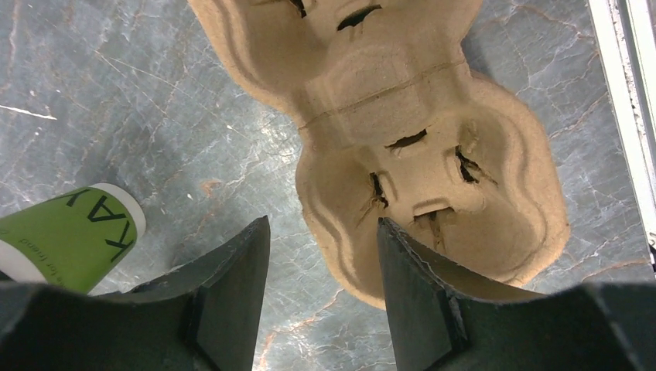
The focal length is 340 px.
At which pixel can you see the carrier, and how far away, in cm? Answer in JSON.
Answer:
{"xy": [403, 101], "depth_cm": 13.2}

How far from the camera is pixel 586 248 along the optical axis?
0.220 m

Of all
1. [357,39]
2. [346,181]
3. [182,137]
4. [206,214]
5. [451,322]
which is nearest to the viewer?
[451,322]

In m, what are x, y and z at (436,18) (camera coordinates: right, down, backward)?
(0.039, -0.060, -0.119)

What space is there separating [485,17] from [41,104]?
322mm

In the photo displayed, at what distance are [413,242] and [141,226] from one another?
25.8 cm

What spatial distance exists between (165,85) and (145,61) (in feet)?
0.065

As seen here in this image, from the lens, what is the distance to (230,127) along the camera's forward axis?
23.7 cm

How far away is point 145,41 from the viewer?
22.2 centimetres

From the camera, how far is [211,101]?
231mm

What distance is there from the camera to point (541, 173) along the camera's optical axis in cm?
12.9

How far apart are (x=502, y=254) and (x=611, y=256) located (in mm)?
129

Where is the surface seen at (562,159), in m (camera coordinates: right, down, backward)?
(0.142, -0.016, -0.200)

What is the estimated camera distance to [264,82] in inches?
5.39

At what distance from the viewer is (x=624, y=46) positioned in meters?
0.189

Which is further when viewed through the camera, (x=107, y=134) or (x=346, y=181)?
(x=107, y=134)

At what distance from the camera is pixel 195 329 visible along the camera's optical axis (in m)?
0.064

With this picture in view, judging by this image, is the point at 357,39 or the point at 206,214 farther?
the point at 206,214
